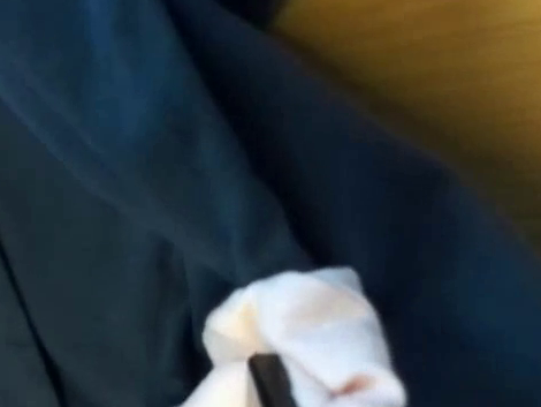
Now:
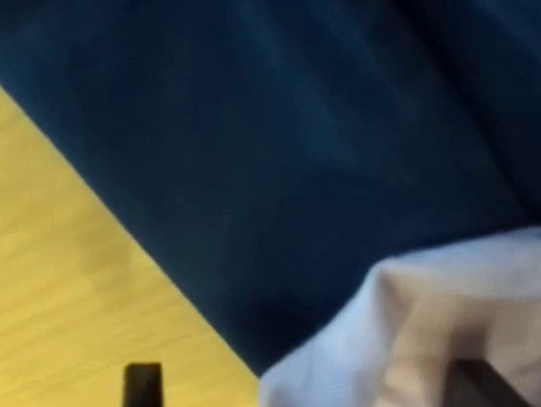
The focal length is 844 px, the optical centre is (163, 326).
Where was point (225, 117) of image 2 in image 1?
out of view
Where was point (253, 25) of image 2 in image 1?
out of view
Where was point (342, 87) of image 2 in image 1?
out of view
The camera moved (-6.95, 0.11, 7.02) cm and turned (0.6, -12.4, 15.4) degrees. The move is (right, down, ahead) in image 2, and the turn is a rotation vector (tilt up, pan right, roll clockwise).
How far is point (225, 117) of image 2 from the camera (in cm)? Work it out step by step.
Same point in image 1: out of view, so can't triangulate
Depth ≈ 15.4 cm
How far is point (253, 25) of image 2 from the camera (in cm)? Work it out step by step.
Same point in image 1: out of view, so can't triangulate
Depth ≈ 14.2 cm
